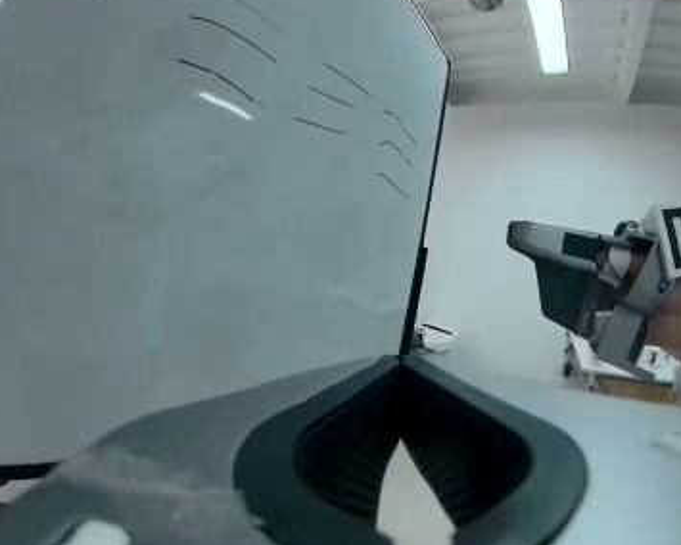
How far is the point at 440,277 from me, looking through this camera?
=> around 8.6 feet
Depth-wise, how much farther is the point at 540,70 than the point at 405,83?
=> around 4.3 feet
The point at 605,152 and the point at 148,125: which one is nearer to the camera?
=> the point at 148,125
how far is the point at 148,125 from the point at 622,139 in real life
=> around 10.5 feet
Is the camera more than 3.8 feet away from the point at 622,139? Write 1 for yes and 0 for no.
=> 1
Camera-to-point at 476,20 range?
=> around 5.1 feet
